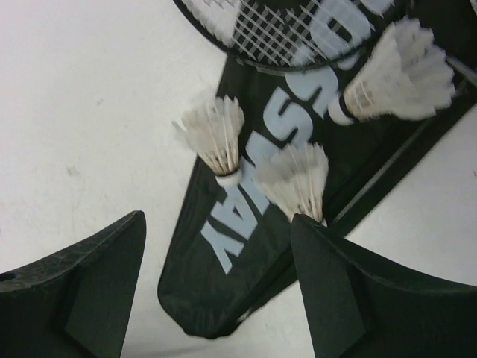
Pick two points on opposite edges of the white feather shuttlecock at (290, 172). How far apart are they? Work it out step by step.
Actual size ≈ 6.5 cm
Edges: (287, 216), (293, 145)
Apparent size = √((293 − 287)² + (216 − 145)²) = 71 px
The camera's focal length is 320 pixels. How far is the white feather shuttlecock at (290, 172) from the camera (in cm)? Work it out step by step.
Distance from the camera = focal length × actual size ÷ apparent size = 320 × 6.5 ÷ 71 = 29.3 cm
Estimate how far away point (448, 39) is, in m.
0.239
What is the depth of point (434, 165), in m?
0.270
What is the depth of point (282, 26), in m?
0.273
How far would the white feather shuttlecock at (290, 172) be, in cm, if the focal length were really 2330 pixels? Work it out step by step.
Distance from the camera = focal length × actual size ÷ apparent size = 2330 × 6.5 ÷ 71 = 213.3 cm
